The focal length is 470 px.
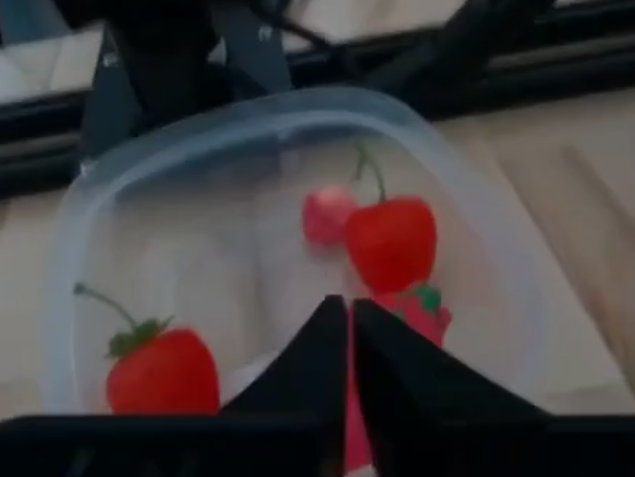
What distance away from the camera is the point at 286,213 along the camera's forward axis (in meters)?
0.24

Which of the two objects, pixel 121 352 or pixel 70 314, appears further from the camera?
pixel 70 314

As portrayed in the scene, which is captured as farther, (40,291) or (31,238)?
(31,238)

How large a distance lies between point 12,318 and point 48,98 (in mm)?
152

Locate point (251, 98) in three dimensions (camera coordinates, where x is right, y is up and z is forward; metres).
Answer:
(-0.037, 0.078, 0.263)

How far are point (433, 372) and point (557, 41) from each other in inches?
11.50

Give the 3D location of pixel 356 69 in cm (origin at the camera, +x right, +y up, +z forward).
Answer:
(2.3, 10.2, 28.6)

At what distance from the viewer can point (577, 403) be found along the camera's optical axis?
6.90 inches

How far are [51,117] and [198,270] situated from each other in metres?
0.15

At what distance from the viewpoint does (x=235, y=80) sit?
0.872 feet

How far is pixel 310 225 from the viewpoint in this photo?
228 mm

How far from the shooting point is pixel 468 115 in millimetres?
277

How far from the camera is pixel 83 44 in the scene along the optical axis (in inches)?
14.10

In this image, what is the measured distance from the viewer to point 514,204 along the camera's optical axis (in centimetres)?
23.5

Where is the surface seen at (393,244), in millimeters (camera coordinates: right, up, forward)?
(31, -2, 192)

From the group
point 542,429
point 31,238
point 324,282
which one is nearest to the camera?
point 542,429

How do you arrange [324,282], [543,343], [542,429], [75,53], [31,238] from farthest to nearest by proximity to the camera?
[75,53]
[31,238]
[324,282]
[543,343]
[542,429]

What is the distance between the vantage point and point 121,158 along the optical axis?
0.25 metres

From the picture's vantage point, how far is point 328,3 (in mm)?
371

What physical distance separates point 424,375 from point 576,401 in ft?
0.46

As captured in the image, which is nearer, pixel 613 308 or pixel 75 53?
pixel 613 308

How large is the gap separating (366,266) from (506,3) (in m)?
0.15

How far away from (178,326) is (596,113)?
25.5cm
